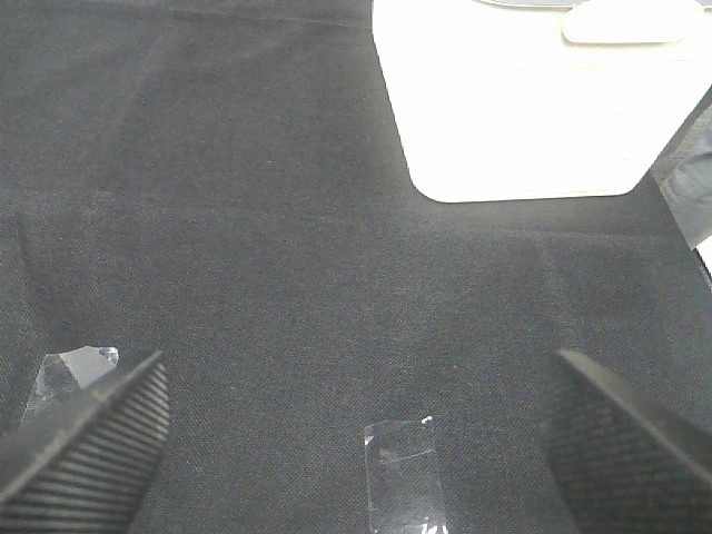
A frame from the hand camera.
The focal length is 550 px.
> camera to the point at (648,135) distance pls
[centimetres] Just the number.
45.1
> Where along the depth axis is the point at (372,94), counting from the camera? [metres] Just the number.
0.611
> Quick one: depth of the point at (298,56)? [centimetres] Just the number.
64.4
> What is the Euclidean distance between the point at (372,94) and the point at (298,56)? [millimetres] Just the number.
104
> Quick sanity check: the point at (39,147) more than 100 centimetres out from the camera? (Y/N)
N.
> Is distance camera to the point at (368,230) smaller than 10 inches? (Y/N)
N.
